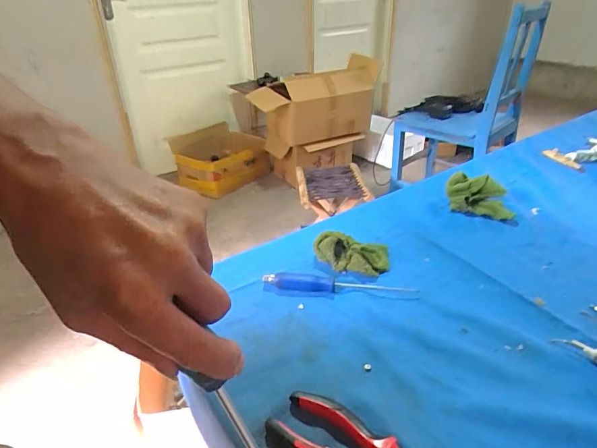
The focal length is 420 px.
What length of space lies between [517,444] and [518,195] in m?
0.49

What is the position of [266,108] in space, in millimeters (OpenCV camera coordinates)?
(-155, -553, 2003)

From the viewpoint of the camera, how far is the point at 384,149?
2.33 m

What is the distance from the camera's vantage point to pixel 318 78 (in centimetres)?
217.0

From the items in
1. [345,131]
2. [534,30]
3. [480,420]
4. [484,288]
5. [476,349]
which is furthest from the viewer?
[345,131]

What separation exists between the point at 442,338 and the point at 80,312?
373mm

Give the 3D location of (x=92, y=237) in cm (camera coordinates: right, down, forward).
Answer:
(-9.4, 0.6, 18.9)

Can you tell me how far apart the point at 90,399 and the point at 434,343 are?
1137 mm

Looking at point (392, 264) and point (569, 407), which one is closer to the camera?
point (569, 407)

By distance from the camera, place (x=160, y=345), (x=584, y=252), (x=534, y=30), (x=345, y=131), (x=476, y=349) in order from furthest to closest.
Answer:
(x=345, y=131) → (x=534, y=30) → (x=584, y=252) → (x=476, y=349) → (x=160, y=345)

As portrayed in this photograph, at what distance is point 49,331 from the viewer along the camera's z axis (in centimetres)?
141.6

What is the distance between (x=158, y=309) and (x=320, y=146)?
6.763 ft

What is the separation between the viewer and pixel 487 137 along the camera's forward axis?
168.9cm

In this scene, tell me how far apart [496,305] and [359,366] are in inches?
7.52

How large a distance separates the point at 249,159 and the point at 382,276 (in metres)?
1.88

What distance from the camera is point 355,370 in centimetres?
42.0

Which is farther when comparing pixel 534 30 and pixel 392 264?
pixel 534 30

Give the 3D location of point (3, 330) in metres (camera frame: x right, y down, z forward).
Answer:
(-1.019, 0.367, 1.440)

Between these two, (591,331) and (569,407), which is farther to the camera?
(591,331)

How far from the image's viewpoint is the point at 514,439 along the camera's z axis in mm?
355

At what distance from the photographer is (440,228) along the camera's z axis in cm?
66.1

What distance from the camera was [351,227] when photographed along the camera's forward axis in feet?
2.10

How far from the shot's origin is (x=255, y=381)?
410mm
